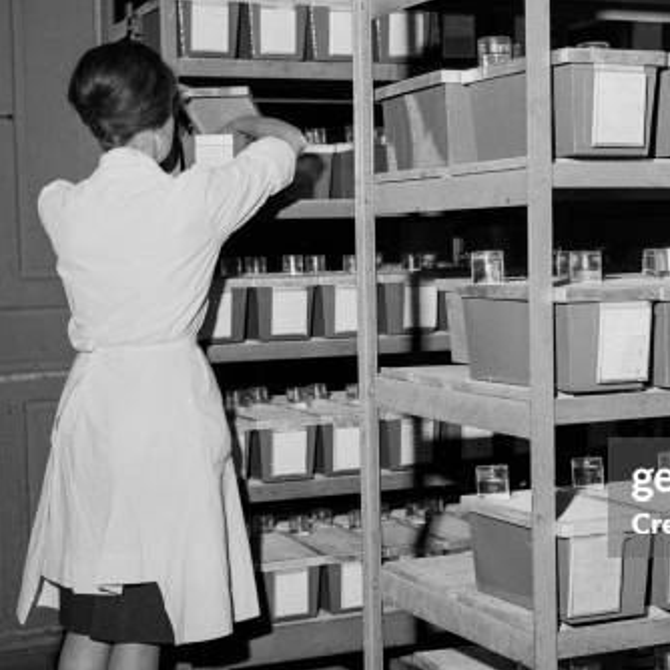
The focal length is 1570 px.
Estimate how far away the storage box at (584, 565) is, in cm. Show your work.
Endpoints: (472, 556), (649, 556)
Physical size ~ 33.6 cm
Apparent size = 649 - 472 = 177 px
Depth = focal length * physical size / apparent size = 1570 * 33.6 / 177 = 298.0 cm
